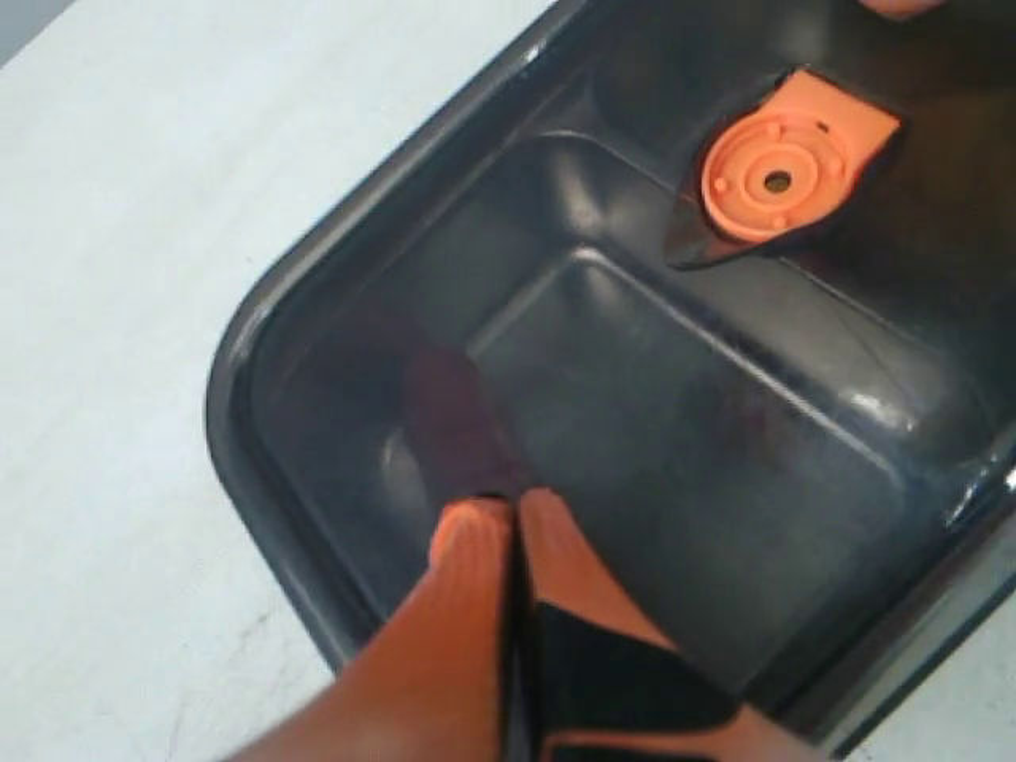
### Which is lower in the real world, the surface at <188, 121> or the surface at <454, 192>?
It's the surface at <188, 121>.

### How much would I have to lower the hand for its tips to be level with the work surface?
The drop is 0.095 m.

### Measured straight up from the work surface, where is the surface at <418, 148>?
Its height is 0.069 m.

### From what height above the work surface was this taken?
The camera is at 0.212 m.

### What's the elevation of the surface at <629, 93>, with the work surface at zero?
Its height is 0.045 m.

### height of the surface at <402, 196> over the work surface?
It's 0.064 m up.

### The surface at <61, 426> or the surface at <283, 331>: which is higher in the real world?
It's the surface at <283, 331>.

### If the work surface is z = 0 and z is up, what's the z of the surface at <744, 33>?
It's 0.043 m up.

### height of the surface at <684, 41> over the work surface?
Its height is 0.049 m.

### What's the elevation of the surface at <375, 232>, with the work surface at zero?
It's 0.063 m up.

